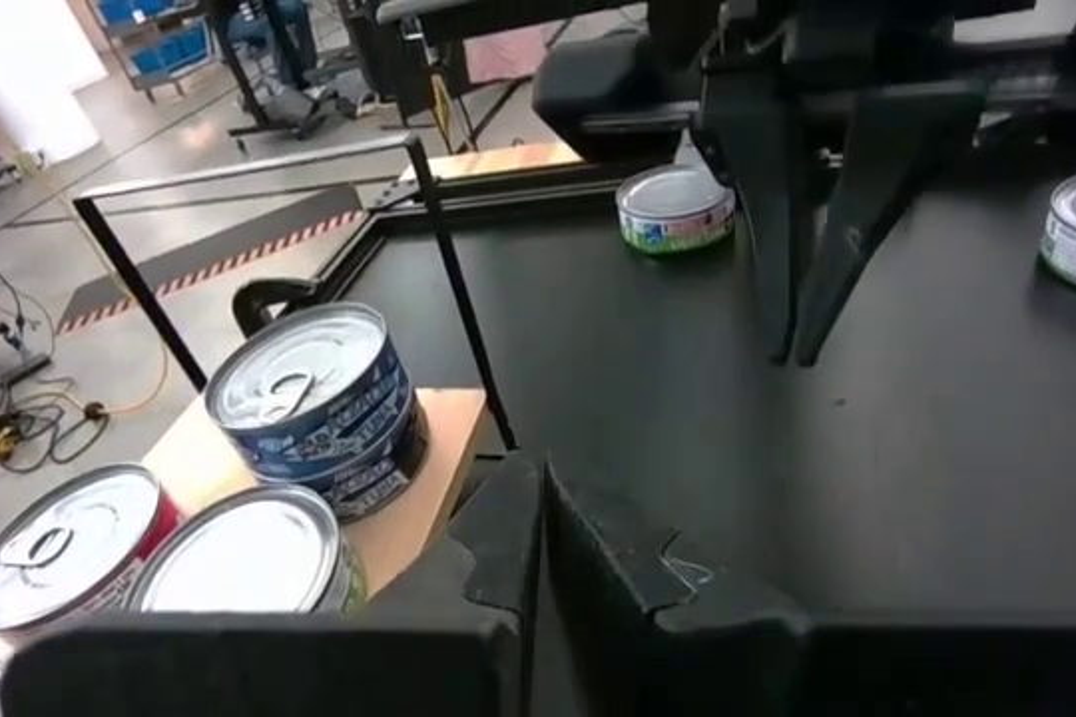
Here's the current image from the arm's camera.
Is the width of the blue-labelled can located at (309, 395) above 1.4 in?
Yes

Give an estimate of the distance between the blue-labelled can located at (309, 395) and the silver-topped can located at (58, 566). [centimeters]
13.2 cm

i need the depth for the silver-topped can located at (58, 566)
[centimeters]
27.1 cm

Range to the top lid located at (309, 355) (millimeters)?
286 mm

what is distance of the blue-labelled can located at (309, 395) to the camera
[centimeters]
26.2 cm

